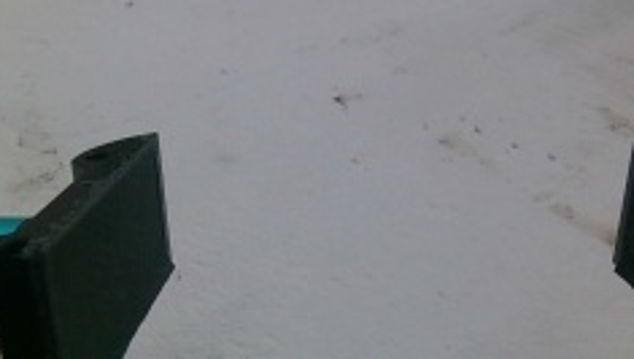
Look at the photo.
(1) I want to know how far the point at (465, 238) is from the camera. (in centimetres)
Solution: 18.3 cm
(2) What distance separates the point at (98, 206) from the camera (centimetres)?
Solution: 8.0 cm
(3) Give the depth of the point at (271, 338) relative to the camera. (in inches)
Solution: 6.1 in
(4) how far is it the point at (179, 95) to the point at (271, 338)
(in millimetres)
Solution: 134 mm
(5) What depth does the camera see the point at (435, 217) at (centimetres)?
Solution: 19.2 cm
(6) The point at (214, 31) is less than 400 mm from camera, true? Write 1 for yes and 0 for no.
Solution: 1
